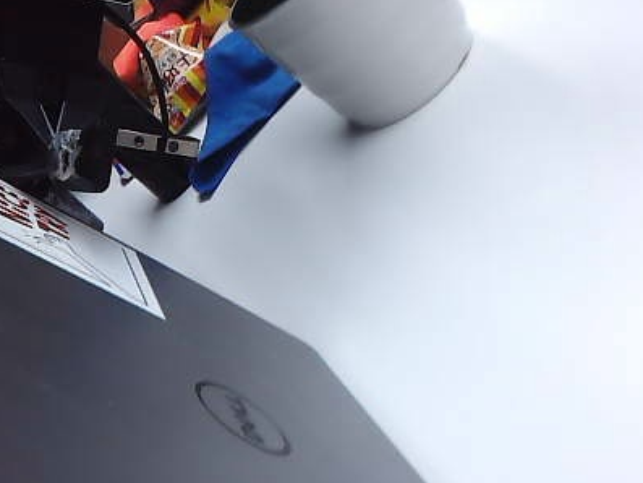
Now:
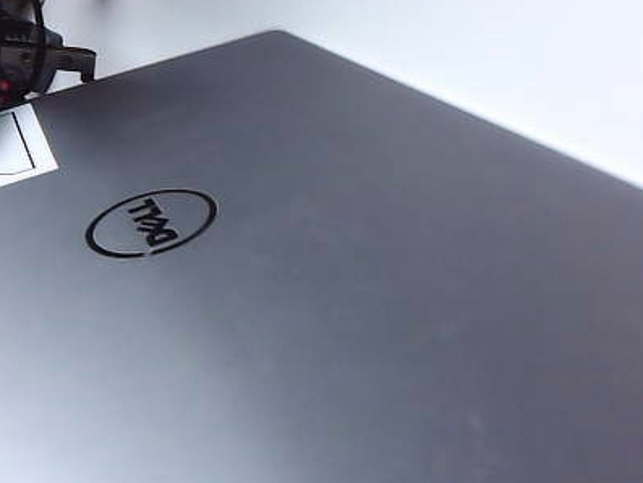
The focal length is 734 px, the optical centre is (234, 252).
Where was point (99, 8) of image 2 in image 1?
[151, 221]
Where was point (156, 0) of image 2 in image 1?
[200, 241]
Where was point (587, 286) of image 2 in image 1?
out of view
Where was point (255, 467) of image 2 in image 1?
out of view
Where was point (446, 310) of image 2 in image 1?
out of view
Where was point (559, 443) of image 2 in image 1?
out of view
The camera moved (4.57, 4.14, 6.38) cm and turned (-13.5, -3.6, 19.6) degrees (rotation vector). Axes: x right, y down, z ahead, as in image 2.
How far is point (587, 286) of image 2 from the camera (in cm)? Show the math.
Same point in image 1: out of view, so can't triangulate
Estimated depth ≈ 17.0 cm
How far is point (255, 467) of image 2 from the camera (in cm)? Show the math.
Same point in image 1: out of view, so can't triangulate
Estimated depth ≈ 14.0 cm
